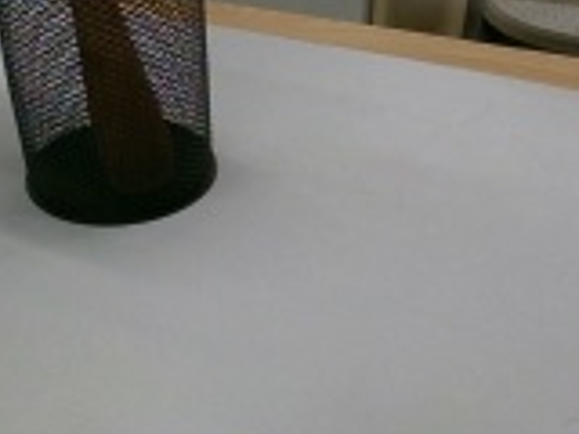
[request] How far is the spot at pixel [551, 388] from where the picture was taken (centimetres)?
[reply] 24.1 centimetres
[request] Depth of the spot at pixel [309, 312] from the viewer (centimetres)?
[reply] 26.7 centimetres
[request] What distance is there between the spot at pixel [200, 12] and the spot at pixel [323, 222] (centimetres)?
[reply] 9.5 centimetres
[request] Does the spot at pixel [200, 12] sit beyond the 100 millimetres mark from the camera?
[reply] yes
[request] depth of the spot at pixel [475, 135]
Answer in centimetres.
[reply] 37.4 centimetres
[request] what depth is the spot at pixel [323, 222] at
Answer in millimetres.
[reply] 313 millimetres
